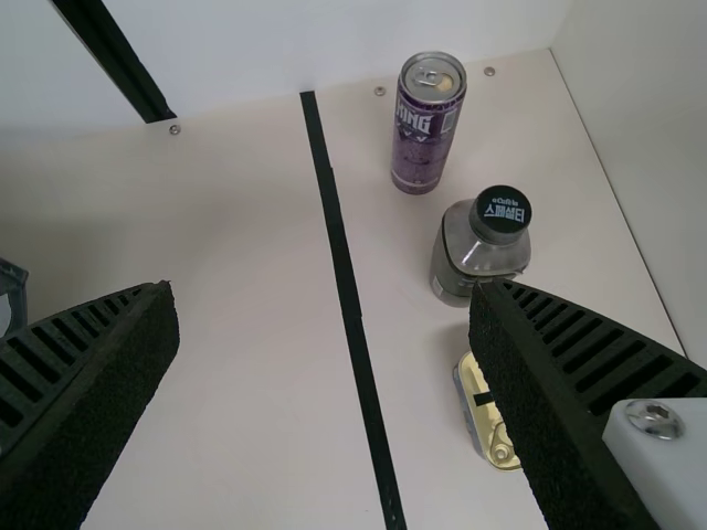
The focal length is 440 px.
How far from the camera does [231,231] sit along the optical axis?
18.96 inches

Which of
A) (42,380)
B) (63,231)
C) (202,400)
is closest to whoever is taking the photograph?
(42,380)

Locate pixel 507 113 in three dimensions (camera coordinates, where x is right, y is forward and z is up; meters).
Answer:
(0.184, 0.519, 0.181)

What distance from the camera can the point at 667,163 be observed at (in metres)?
0.40

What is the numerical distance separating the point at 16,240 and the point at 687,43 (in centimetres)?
69.4

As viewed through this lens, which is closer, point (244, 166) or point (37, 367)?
point (37, 367)

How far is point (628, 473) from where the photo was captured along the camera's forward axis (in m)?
0.06

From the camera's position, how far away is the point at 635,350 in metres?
0.08

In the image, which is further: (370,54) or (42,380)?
(370,54)

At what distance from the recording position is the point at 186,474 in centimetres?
40.1

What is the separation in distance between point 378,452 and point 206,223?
0.30m

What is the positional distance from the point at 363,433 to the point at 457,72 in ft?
1.08

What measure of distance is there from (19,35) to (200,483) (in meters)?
0.45

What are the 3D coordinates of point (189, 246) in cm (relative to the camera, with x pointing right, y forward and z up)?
(-18.2, 47.8, 1.9)

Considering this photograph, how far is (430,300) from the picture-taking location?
44.7cm

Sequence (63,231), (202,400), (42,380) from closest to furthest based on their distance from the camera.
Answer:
(42,380)
(202,400)
(63,231)

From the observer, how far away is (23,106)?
0.48m

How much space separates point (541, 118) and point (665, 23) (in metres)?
0.15

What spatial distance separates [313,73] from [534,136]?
27.1 centimetres

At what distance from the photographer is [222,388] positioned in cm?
42.6

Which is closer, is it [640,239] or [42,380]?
[42,380]

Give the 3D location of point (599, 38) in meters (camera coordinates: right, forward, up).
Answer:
(0.261, 0.458, 0.241)

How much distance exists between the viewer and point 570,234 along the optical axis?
46.6cm
